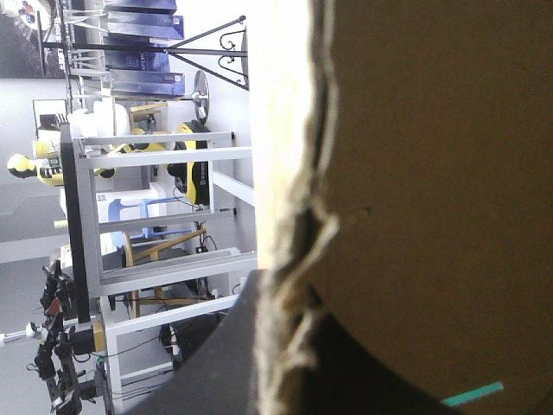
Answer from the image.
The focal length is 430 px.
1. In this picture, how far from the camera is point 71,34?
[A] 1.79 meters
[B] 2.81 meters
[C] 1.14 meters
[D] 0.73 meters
[A] 1.79 meters
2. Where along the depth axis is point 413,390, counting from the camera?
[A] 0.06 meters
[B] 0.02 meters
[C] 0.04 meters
[A] 0.06 meters
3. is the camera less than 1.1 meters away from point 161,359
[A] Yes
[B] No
[B] No
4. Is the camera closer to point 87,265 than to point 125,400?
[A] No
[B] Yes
[B] Yes
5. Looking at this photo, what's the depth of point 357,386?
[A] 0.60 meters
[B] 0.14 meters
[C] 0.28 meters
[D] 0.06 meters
[D] 0.06 meters
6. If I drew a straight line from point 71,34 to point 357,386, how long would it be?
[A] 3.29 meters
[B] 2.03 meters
[B] 2.03 meters
